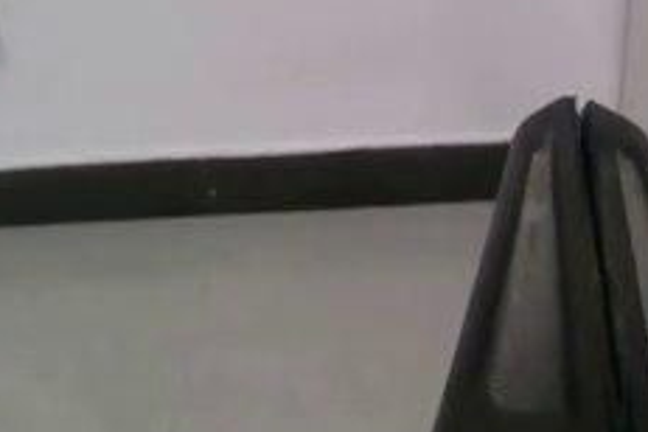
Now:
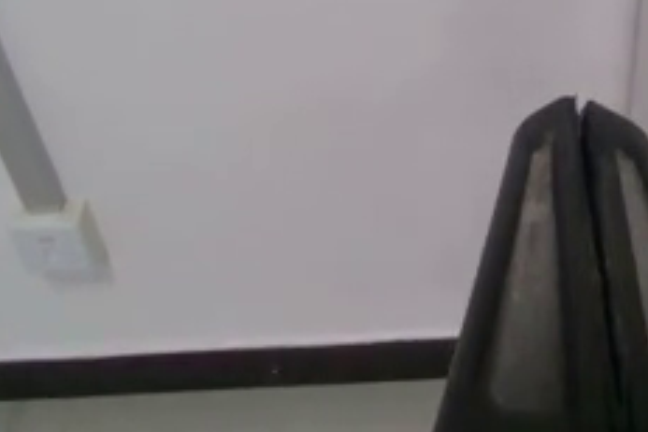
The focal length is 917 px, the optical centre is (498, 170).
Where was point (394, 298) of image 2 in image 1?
[356, 87]
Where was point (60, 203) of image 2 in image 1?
out of view
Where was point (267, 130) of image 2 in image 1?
out of view
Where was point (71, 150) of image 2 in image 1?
out of view
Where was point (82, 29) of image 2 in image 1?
out of view
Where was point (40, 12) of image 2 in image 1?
out of view
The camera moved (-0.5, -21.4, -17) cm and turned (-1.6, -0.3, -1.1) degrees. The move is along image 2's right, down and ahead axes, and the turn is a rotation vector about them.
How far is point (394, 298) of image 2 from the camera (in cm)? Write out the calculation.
Same point in image 1: (356, 87)
Lens distortion: small
Corrected for the turn = (356, 87) rotated by (1.6, 0.3, 1.1) degrees = (362, 59)
Parallax in y = 59 − 298 = -239 px
Pixels from centre = 59 − 170 = -111 px
Depth = (focal length × move down − pixels from centre × move ahead) ÷ parallax = (917 × (-21.4) − (-111) × (-17)) ÷ (-239) = (-19623.8 − 1887) ÷ (-239) = -21510.8 ÷ (-239) = 90.0 cm
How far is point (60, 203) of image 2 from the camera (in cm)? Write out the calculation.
Same point in image 1: out of view, so can't triangulate
Depth ≈ 78.1 cm
